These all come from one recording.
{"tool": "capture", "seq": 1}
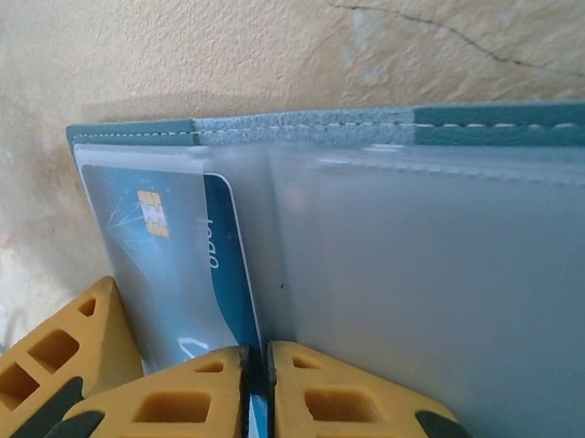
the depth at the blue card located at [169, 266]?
10.1 centimetres.
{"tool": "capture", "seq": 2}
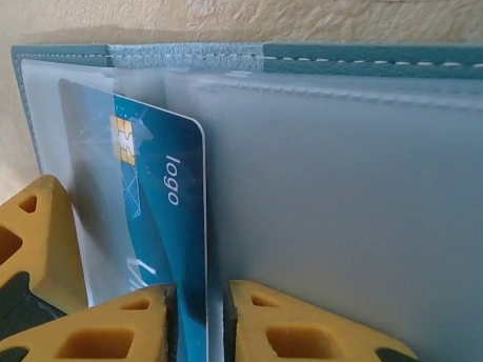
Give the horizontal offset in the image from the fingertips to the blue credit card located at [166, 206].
Left by 0.8 centimetres.
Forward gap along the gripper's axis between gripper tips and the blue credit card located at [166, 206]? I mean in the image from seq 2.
1.2 centimetres.
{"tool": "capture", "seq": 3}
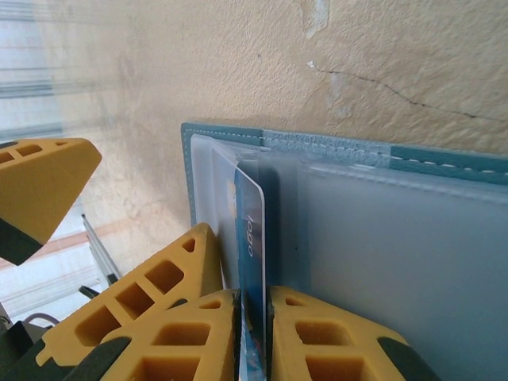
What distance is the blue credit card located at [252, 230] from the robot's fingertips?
2.3 centimetres.
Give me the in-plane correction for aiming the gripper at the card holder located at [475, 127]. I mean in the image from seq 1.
Right by 2.8 centimetres, up by 5.7 centimetres.
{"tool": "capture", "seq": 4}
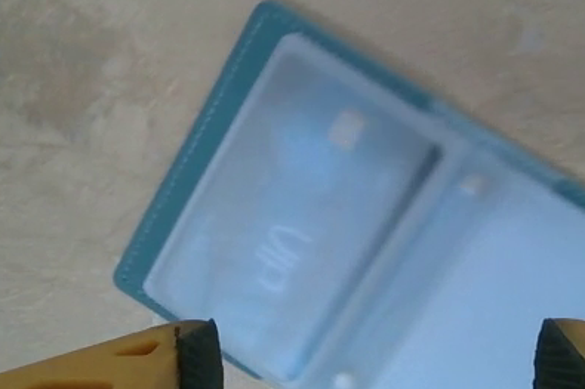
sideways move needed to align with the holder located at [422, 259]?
Right by 1.3 centimetres.
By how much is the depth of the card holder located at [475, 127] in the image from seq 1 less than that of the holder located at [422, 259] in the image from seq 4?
11.4 centimetres.
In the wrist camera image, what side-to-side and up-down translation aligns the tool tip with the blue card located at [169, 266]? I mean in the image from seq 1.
Left by 2.2 centimetres, up by 1.5 centimetres.
